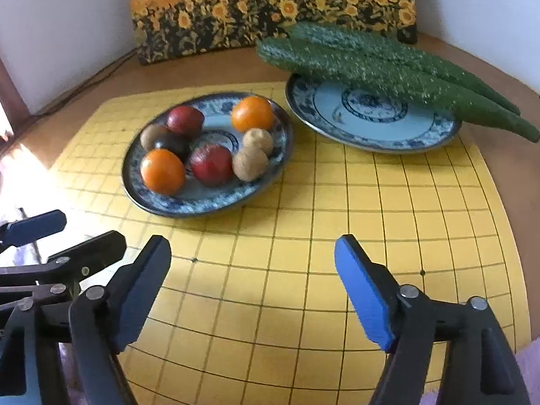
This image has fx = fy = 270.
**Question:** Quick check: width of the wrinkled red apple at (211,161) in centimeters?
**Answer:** 2.9

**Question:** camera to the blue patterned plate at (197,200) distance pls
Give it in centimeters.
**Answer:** 19.0

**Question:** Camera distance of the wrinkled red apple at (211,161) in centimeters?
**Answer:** 17.9

